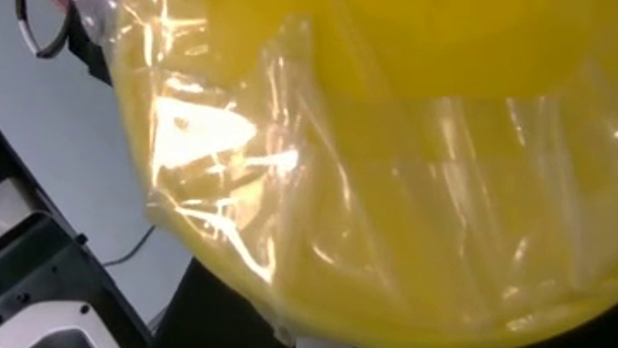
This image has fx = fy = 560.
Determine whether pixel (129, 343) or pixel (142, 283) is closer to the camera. Pixel (129, 343).
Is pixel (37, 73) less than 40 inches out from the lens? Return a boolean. False
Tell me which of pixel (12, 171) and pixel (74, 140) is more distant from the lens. Pixel (74, 140).
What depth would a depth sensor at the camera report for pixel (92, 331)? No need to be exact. About 18 inches.
